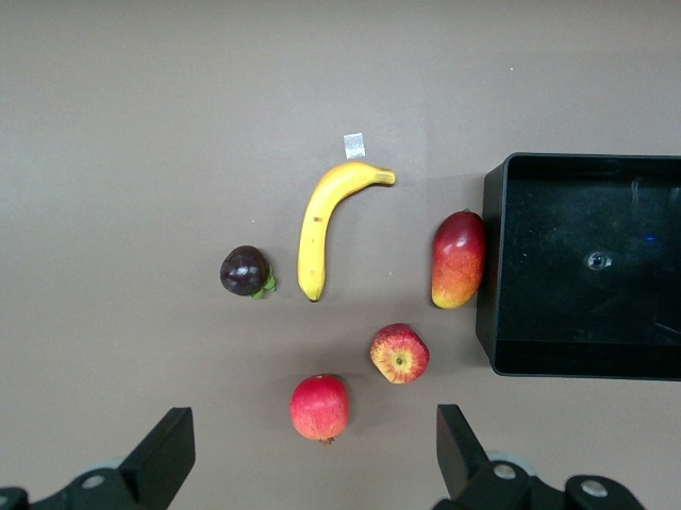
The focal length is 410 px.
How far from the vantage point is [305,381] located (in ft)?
1.726

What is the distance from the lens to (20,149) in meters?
0.538

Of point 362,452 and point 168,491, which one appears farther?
point 362,452

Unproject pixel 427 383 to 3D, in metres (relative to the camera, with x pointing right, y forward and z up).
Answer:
(0.113, 0.556, -0.167)

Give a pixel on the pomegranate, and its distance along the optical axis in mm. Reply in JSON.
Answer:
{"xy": [318, 406], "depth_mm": 497}

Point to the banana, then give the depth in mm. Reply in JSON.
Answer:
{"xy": [318, 218], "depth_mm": 495}

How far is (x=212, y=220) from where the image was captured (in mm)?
541

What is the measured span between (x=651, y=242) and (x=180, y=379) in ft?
2.133

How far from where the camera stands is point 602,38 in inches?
19.54

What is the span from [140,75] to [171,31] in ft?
0.224

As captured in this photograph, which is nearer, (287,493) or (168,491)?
(168,491)

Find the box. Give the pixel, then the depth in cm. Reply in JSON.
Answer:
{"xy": [491, 266], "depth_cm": 46.5}

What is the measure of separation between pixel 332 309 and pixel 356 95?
0.277 meters

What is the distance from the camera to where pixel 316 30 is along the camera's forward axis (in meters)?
0.507

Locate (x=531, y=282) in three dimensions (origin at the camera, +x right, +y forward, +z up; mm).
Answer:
(244, 534, -29)

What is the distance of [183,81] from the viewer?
20.49 inches

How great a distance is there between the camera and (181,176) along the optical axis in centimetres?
53.5

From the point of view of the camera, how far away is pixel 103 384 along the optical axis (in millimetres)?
574

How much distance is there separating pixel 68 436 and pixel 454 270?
587 millimetres

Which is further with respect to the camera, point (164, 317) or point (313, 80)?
point (164, 317)
